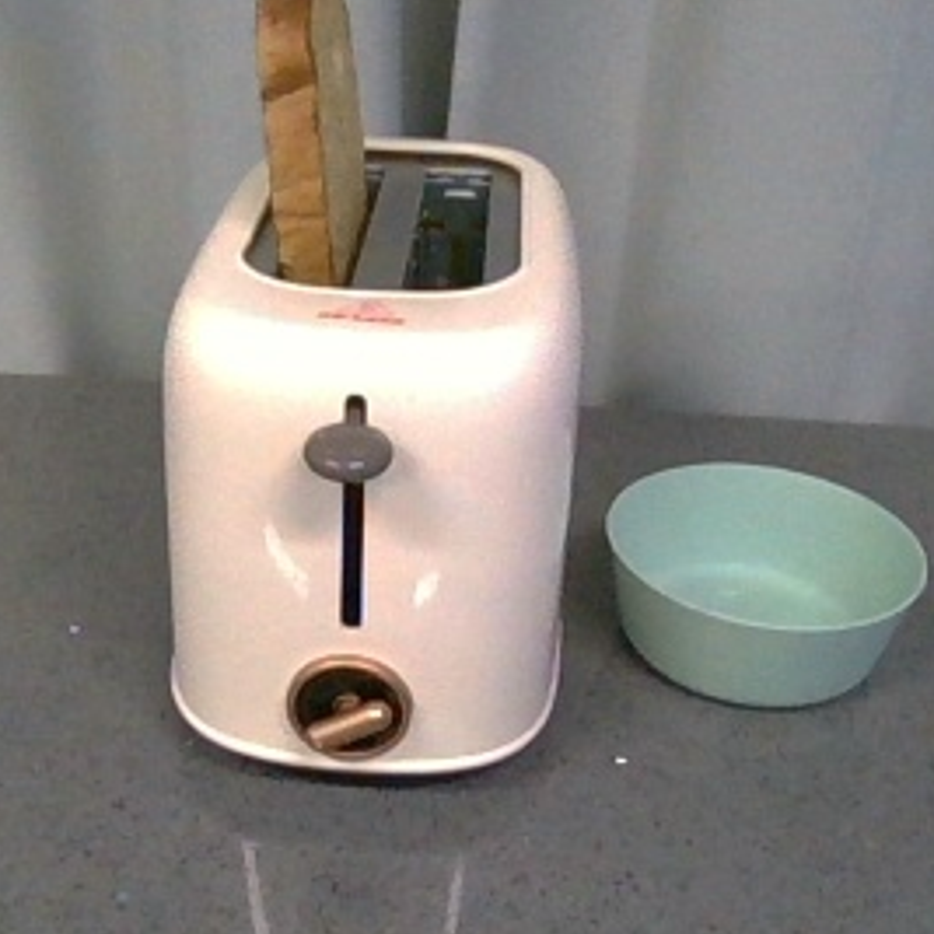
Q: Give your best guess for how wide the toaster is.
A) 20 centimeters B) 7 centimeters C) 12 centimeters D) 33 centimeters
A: C
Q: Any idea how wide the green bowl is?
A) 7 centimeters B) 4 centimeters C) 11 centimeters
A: C
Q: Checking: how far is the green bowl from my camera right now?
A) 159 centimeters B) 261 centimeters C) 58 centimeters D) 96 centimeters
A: C
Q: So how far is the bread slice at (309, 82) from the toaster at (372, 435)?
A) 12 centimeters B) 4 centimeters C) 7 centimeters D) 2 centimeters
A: A
